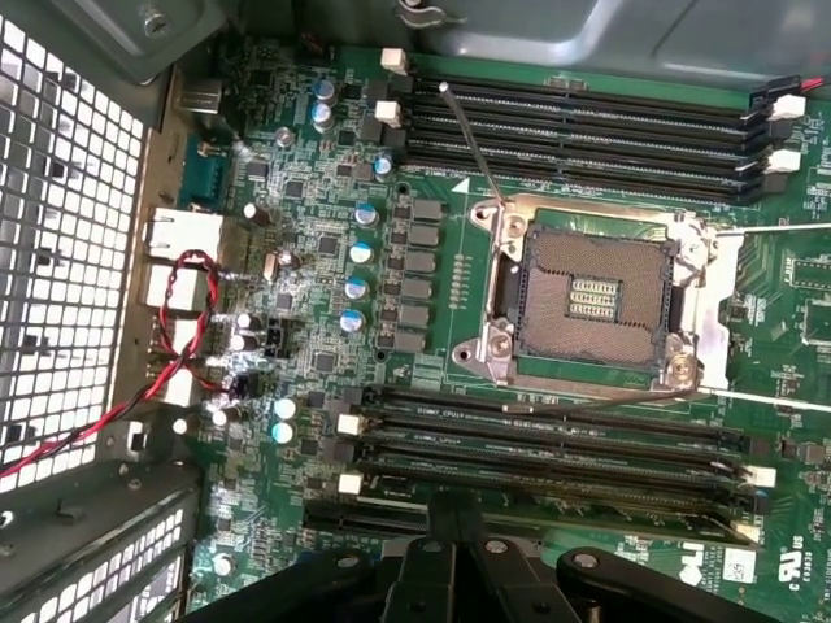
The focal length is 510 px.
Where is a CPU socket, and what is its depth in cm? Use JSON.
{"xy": [621, 305], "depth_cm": 19.9}
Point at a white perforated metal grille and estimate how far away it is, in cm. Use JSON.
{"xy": [70, 146], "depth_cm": 13.6}
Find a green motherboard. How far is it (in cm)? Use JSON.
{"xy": [309, 182], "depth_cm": 20.5}
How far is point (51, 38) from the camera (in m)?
0.124
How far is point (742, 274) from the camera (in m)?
0.201
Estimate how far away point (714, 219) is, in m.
0.202
